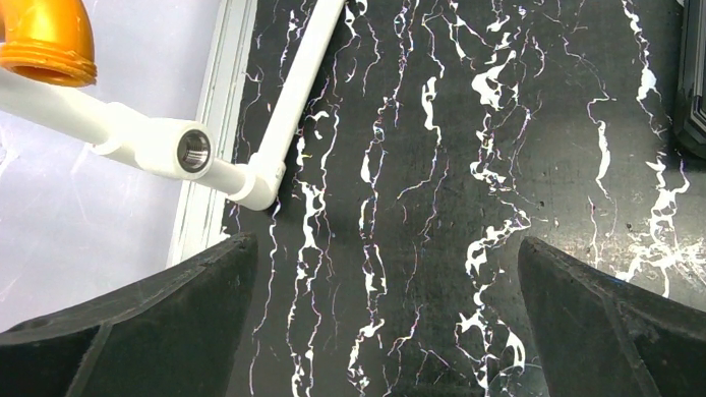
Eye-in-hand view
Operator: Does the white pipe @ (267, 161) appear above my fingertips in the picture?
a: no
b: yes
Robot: b
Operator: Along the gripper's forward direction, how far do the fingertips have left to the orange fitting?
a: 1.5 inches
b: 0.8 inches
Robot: b
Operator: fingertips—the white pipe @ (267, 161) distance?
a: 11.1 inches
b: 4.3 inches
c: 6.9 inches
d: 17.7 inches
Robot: a
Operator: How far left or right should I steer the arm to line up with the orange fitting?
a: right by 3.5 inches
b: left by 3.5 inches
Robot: b
